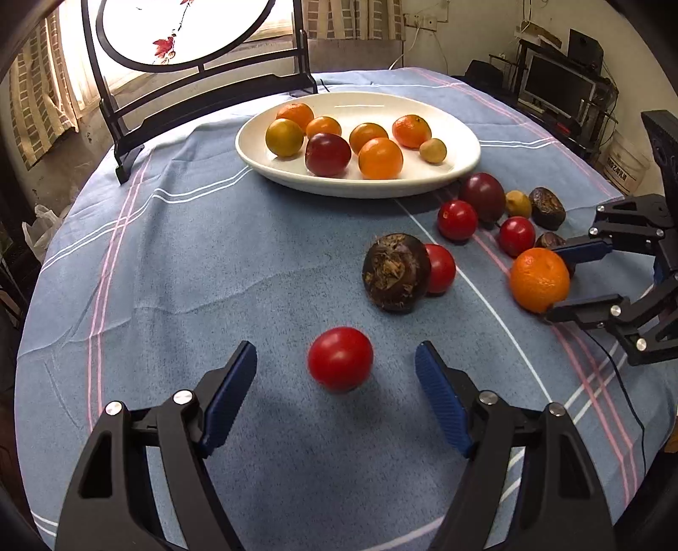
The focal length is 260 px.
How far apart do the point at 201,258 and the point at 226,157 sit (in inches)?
6.63

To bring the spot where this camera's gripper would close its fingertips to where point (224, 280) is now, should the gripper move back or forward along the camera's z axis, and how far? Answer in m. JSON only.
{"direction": "forward", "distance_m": 0.030}

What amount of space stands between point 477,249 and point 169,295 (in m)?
0.223

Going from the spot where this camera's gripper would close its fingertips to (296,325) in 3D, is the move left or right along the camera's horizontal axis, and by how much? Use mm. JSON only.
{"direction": "left", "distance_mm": 21}

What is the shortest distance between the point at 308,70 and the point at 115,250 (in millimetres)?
395

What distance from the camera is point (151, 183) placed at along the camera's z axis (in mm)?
248

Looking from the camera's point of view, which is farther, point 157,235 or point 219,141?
point 219,141

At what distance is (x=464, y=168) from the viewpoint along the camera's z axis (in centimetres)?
17.5

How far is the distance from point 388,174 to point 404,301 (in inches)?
4.45

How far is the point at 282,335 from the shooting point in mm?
138

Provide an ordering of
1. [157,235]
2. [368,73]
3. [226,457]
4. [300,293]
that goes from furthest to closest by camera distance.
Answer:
1. [368,73]
2. [157,235]
3. [300,293]
4. [226,457]

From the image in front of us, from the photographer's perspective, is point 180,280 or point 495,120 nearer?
point 180,280

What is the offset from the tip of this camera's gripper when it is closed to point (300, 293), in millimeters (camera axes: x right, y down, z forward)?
(-20, -26, 23)

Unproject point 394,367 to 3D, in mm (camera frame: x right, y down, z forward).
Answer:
(31, 45, 126)

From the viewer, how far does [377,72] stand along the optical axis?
0.531m

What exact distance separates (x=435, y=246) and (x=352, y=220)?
2.72 inches

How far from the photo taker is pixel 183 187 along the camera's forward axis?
0.776 feet

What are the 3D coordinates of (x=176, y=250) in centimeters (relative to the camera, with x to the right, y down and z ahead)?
(-12.5, -2.3, 17.7)

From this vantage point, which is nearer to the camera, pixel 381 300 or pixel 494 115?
pixel 381 300

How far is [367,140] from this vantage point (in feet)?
0.679

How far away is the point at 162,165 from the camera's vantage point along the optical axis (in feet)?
0.909

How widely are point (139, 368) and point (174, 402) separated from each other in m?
0.092

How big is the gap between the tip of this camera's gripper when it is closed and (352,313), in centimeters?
2.4

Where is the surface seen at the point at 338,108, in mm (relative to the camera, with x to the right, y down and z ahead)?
(5, -236, 306)

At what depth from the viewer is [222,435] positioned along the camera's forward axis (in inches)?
2.67

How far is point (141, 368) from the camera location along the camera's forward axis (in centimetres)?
12.1

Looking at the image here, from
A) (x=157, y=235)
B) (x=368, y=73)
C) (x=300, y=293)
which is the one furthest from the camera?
(x=368, y=73)
